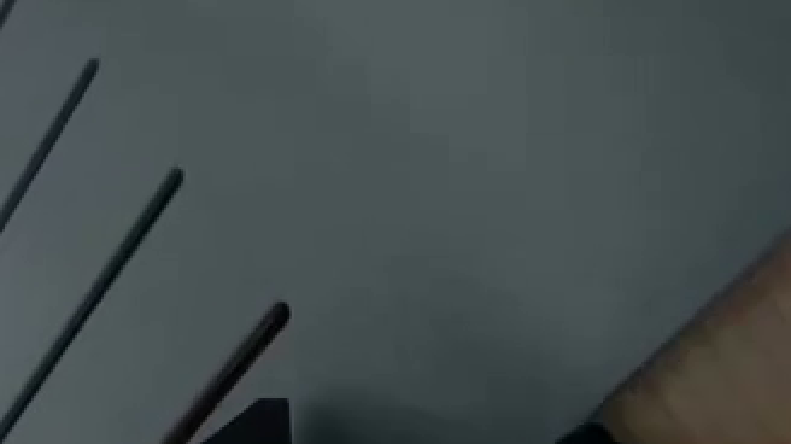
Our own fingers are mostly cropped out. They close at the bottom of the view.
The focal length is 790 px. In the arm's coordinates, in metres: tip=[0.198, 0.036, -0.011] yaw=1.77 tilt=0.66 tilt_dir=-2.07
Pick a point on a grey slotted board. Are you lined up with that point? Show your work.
Grey slotted board: pixel (507, 83)
Going straight down, the gripper lands at: (414, 434)
Gap right in the image ≈ 0.015 m
Gap up in the image ≈ 0.046 m
Image right, in the arm's axes = (cos(yaw), sin(yaw)) = (cos(1.77), sin(1.77)) = (-0.198, 0.980)
Image up, in the arm's axes = (-sin(yaw), cos(yaw)) = (-0.980, -0.198)
Move = gap right · image right + gap up · image up = 0.015 · (-0.198, 0.980) + 0.046 · (-0.980, -0.198) = (-0.048, 0.006) m
Goal = tip + move = (0.198, 0.036) + (-0.048, 0.006) = (0.150, 0.042) m
Length of the move = √((-0.048)² + 0.006²) = 0.048 m
Lined up (within 0.02 m)? 0.048 ≥ 0.02, so no
